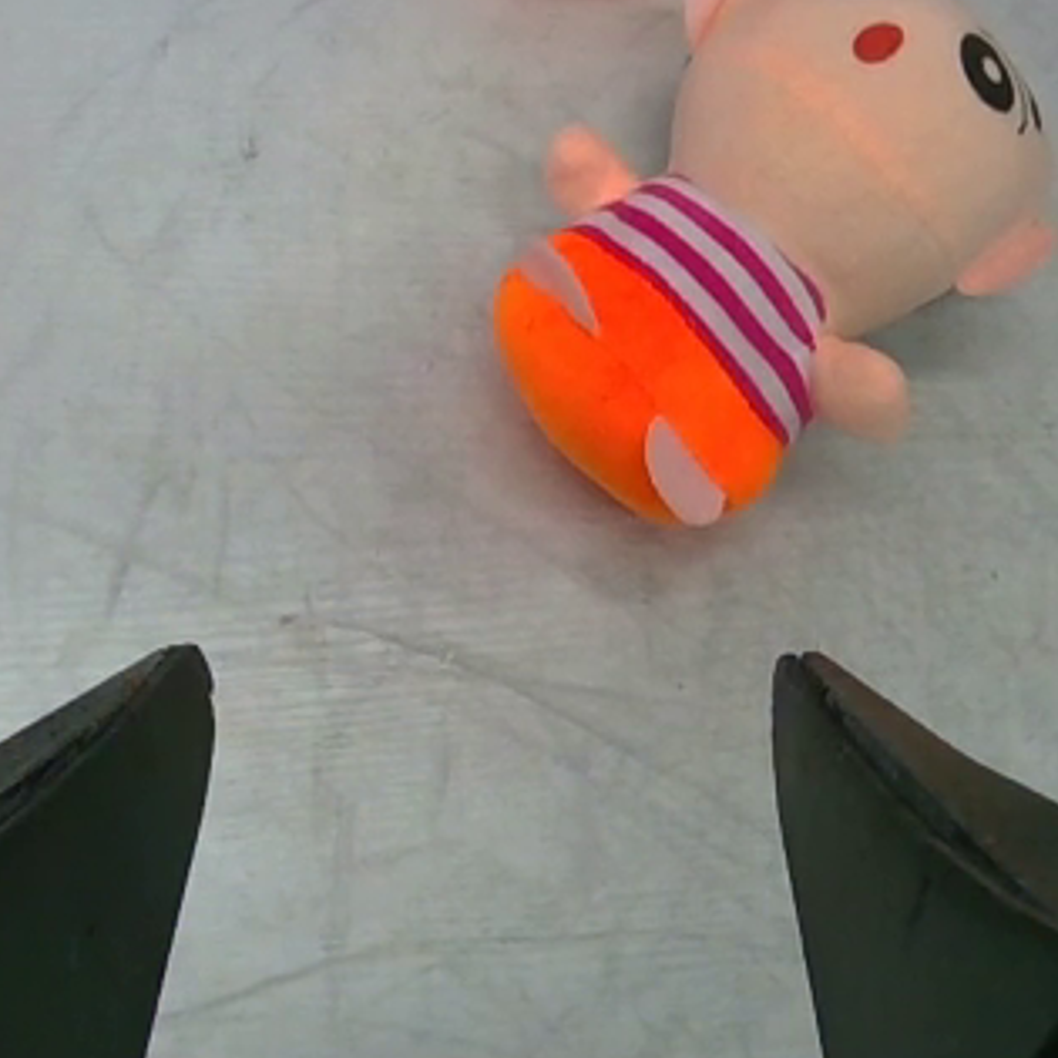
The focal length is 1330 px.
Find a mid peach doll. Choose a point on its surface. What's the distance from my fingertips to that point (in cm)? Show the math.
Where the fingertips would meet: pixel (496, 677), depth ≈ 14.9 cm
Mid peach doll: pixel (858, 176), depth ≈ 33.2 cm
Ahead = object depth - fingertip depth = 33.2 - 14.9 = 18.3 cm
Right of the fingertips ≈ 8.5 cm
Down from the fingertips ≈ -10.5 cm
Distance = √(ahead² + right² + down²) = √(18.3² + 8.5² + (-10.5)²) = 22.7 cm
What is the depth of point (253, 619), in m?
0.369
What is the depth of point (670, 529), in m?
0.393
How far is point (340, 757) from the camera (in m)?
0.363
